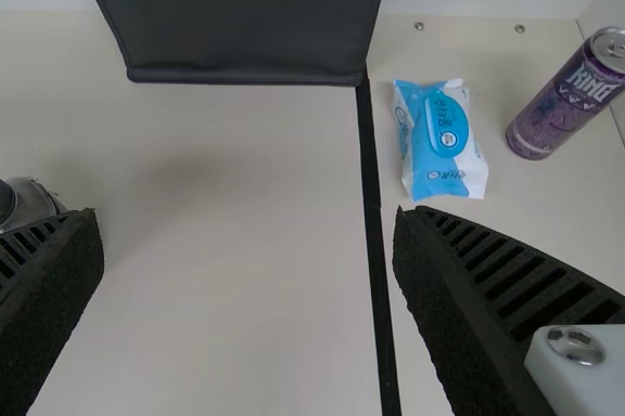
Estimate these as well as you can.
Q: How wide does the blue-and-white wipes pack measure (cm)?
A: Around 7.3 centimeters, I'd say.
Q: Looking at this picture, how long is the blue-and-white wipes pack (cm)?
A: 12.5 centimeters, roughly.
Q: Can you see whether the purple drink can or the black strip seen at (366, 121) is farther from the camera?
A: I think the black strip.
